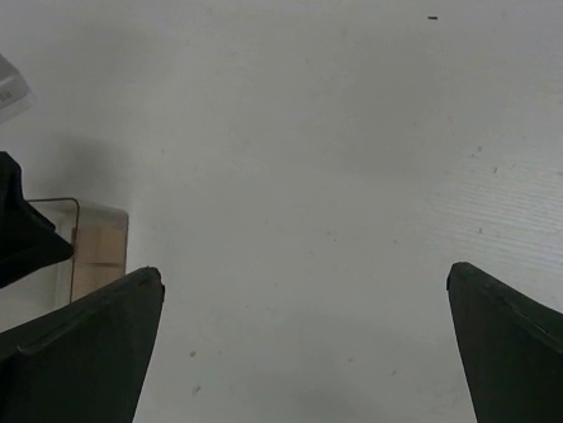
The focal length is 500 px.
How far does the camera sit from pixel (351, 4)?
39.8 cm
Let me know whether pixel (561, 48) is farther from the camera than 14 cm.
yes
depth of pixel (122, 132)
46.3 cm
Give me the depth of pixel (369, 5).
39.3 cm
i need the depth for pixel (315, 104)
39.8 cm
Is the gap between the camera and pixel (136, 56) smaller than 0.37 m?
no
